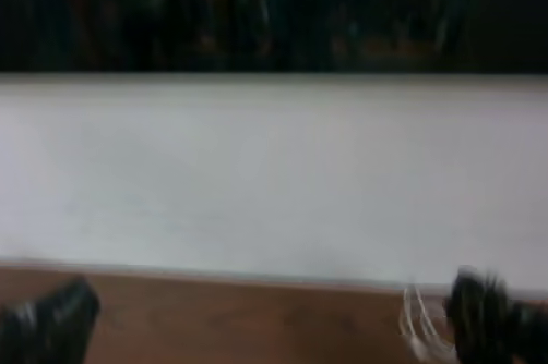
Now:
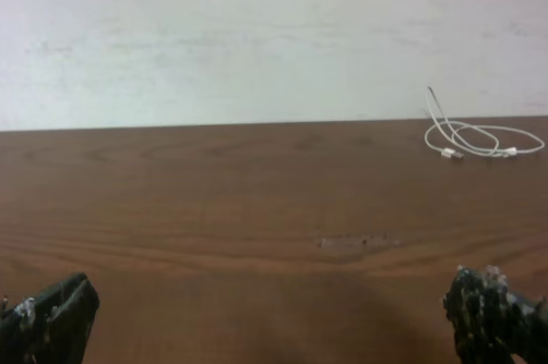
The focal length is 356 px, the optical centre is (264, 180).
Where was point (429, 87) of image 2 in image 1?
[405, 266]
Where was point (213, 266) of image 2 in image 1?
out of view
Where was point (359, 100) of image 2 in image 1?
[344, 270]
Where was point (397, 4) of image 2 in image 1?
[380, 208]
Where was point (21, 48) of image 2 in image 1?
[47, 205]
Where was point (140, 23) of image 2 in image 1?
[154, 199]
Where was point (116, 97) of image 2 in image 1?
[128, 247]
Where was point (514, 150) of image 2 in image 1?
hidden
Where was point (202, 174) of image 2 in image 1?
[201, 355]
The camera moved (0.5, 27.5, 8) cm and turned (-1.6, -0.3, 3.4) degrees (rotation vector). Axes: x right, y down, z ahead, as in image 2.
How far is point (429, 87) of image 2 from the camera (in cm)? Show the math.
Same point in image 1: (405, 266)
Lens distortion: small
Without the rotation = (405, 266) rotated by (1.6, 0.3, -3.4) degrees = (411, 247)
Disparity in y = 247 − 87 = 160 px
Pixels from centre = 247 − 180 = 67 px
Depth = (focal length × move down − pixels from centre × move ahead) / disparity = (356 × 27.5 − 67 × 8) / 160 = (9790 − 536) / 160 = 9254 / 160 = 57.8 cm
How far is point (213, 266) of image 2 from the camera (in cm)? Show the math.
Same point in image 1: out of view, so can't triangulate
Depth ≈ 33.7 cm
